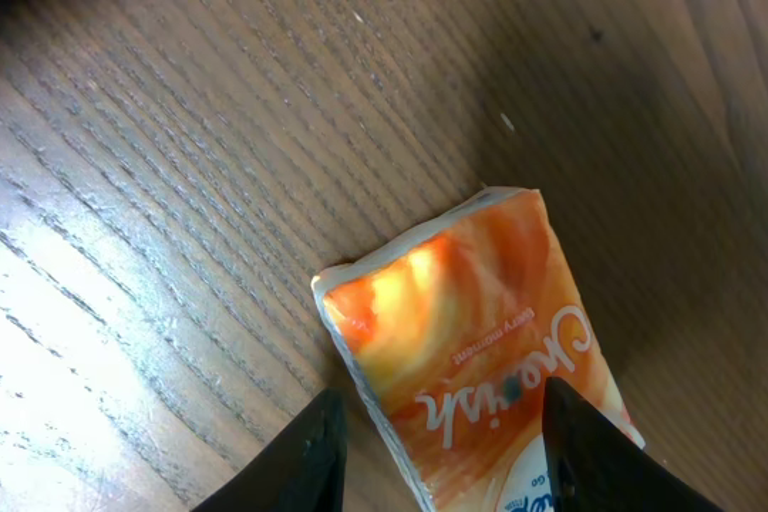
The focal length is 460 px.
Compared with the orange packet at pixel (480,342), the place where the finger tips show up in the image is lower.
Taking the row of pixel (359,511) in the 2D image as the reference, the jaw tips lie above it.
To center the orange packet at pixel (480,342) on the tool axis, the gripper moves 1.0 centimeters to the right and 1.6 centimeters up.
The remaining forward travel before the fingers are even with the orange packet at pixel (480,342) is 0.7 centimeters.
